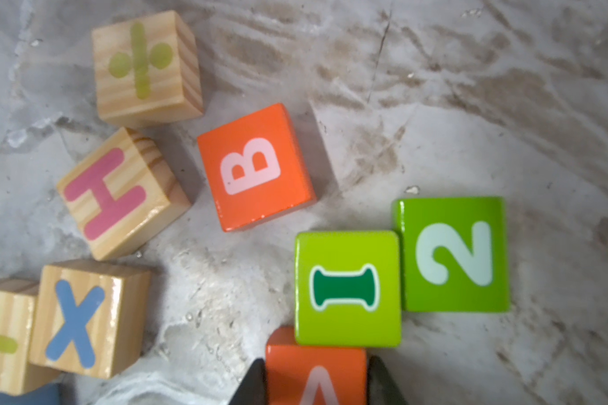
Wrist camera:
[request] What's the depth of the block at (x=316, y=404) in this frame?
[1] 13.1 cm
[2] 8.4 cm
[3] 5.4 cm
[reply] [2]
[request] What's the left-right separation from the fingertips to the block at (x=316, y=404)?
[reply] 0.1 cm to the left
